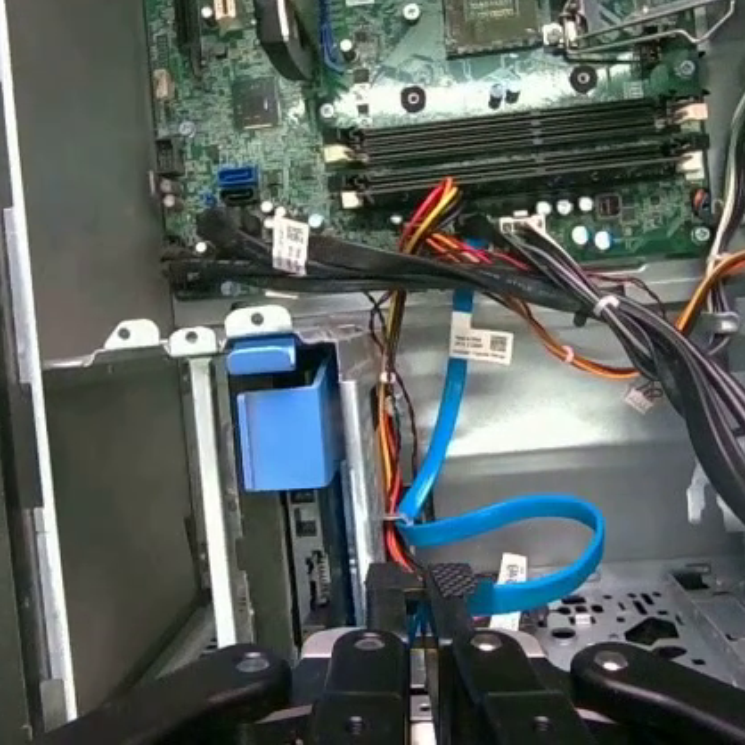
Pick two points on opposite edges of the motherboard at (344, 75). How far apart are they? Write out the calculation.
Real size ≈ 24.4 cm
Edge pixels: (150, 75), (701, 75)
Size in the image = 701 − 150 = 551 px
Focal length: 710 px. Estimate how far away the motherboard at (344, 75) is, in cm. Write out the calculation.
Distance from the camera = focal length × real size ÷ size in the image = 710 × 24.4 ÷ 551 = 31.4 cm
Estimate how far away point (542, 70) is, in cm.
31.0
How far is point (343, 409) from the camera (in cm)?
19.1
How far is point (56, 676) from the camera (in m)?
0.179
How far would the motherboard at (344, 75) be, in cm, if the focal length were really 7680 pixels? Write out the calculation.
Distance from the camera = focal length × real size ÷ size in the image = 7680 × 24.4 ÷ 551 = 340.1 cm
